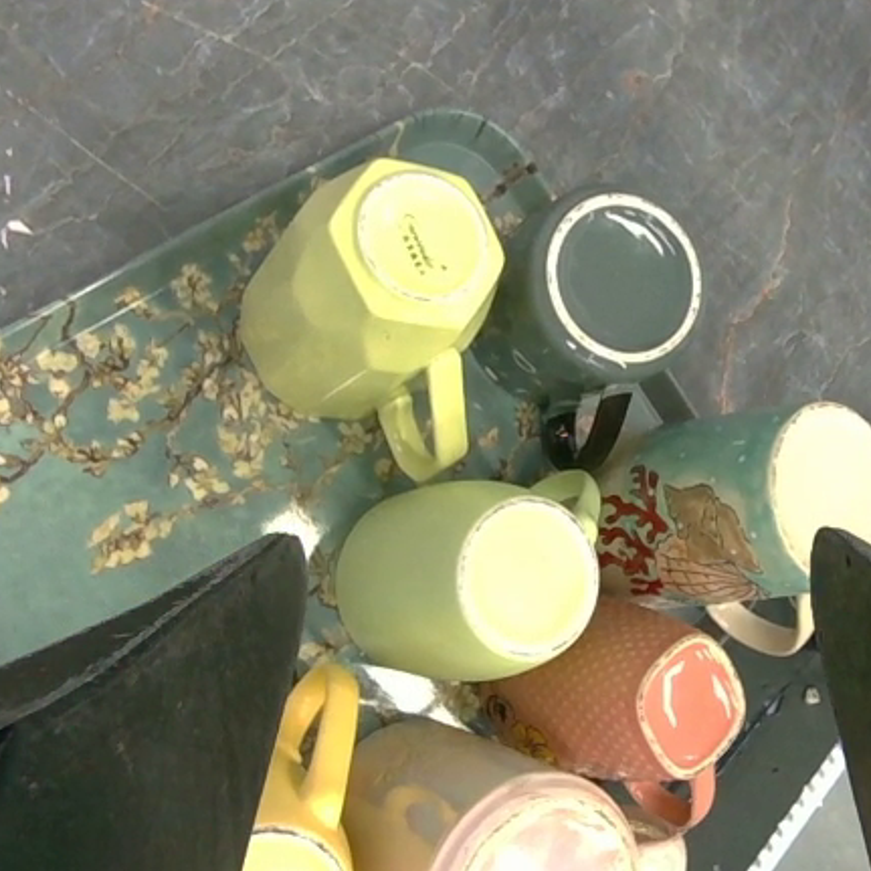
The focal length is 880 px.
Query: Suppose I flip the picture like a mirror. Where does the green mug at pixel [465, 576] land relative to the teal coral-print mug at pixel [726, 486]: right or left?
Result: Right
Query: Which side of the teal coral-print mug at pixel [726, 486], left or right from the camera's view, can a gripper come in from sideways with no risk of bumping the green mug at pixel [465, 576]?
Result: Right
